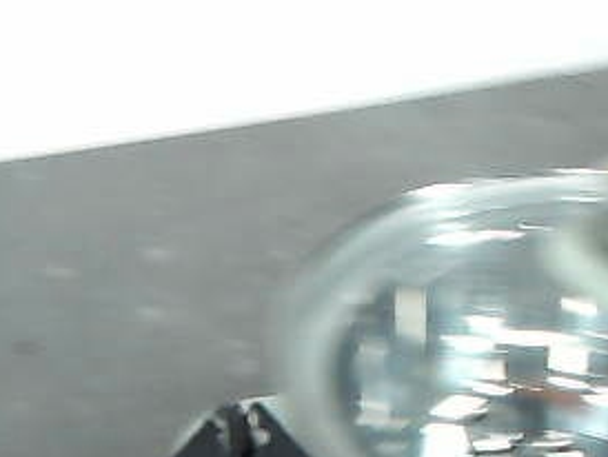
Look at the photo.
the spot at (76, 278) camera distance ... 62.2 centimeters.
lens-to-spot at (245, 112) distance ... 84.3 centimeters.
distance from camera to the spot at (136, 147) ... 79.6 centimeters.
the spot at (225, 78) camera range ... 82.3 centimeters.
